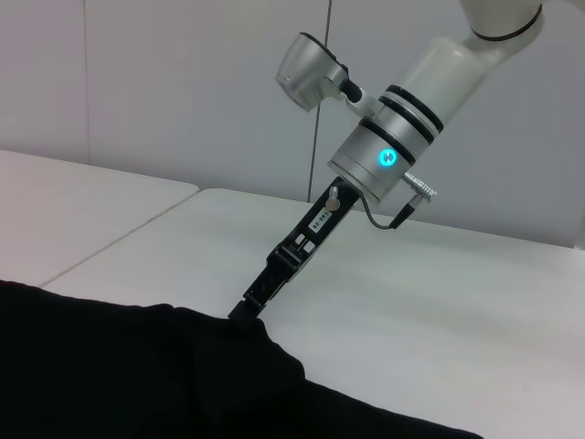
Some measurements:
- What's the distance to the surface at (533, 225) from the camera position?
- Along the camera's viewing axis, the surface at (533, 225) is 0.789 metres out.
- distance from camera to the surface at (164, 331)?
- In this image, the depth of the surface at (164, 331) is roughly 0.447 metres.
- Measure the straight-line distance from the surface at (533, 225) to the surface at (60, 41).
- Measured in 3D, the distance from the surface at (533, 225) to the surface at (60, 41) is 0.756 metres.
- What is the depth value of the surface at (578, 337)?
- The camera sees the surface at (578, 337) at a depth of 0.528 metres.
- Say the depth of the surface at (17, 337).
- Looking through the camera, the surface at (17, 337) is about 0.433 metres away.
